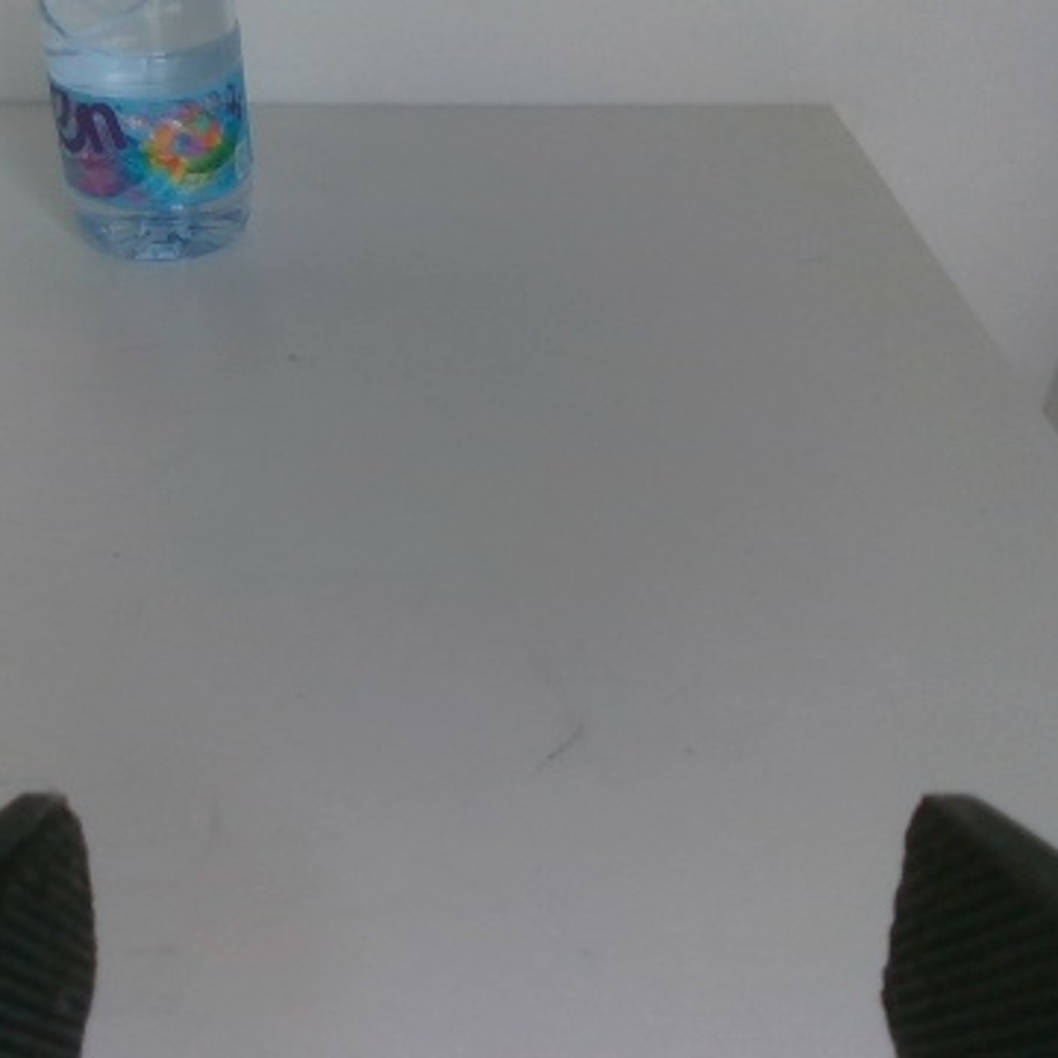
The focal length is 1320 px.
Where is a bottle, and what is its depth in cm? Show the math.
Position in the image: (145, 54)
Opposite edges: (60, 135), (244, 115)
Size in pixels = sqrt((244 - 60)^2 + (135 - 115)^2) = 185 px
Physical size: about 6.4 cm
Depth = focal length * physical size / size in pixels = 1320 * 6.4 / 185 = 45.7 cm
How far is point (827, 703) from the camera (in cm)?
31.0
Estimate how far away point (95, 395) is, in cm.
41.1
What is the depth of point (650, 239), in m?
0.504
